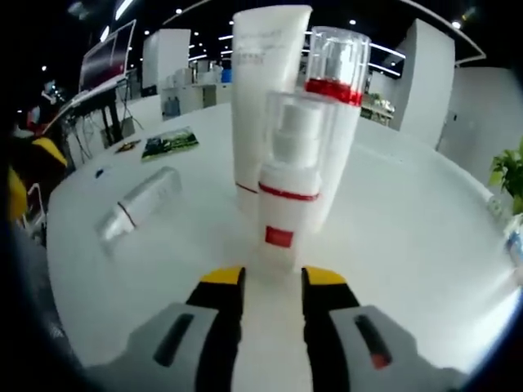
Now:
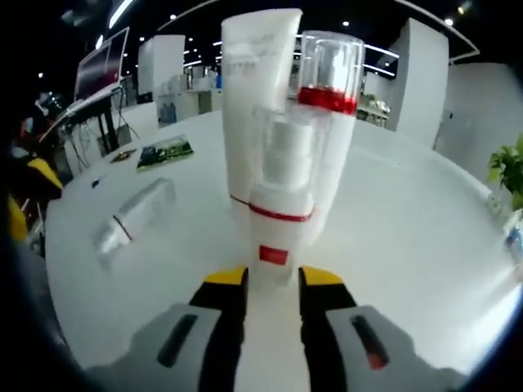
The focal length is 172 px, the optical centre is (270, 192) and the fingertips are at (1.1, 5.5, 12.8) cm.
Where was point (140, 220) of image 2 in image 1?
[146, 207]
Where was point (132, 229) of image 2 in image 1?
[137, 216]
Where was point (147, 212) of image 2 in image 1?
[153, 200]
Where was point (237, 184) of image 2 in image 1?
[243, 172]
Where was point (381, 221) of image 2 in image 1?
[383, 218]
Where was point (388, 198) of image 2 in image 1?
[390, 195]
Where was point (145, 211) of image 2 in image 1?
[150, 198]
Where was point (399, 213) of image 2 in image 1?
[401, 211]
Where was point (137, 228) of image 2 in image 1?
[142, 215]
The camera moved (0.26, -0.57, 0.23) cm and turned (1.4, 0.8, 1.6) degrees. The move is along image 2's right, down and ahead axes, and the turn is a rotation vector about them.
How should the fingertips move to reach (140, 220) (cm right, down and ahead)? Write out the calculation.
Match in image 1: (146, 207)
Lens distortion: too large to triangulate
Estimated depth ≈ 14.3 cm
Right of the camera ≈ -13.8 cm
Down from the camera ≈ 2.9 cm
Offset = (right, down, depth) − fingertips = (-13.8, 2.9, 14.3) − (1.1, 5.5, 12.8) = (-14.9, -2.6, 1.5) cm
Between the fingers? no
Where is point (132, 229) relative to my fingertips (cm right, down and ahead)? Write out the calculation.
Match in image 1: (137, 216)
Lens distortion: too large to triangulate
Estimated depth ≈ 13.3 cm
Right of the camera ≈ -14.4 cm
Down from the camera ≈ 3.8 cm
Offset = (right, down, depth) − fingertips = (-14.4, 3.8, 13.3) − (1.1, 5.5, 12.8) = (-15.5, -1.7, 0.5) cm
Between the fingers? no
